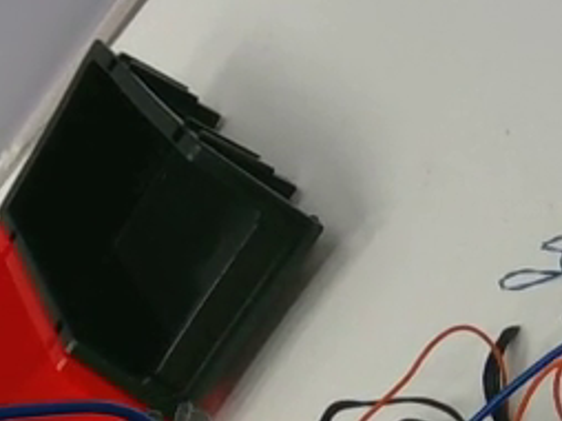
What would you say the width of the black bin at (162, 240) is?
About 4.8 inches
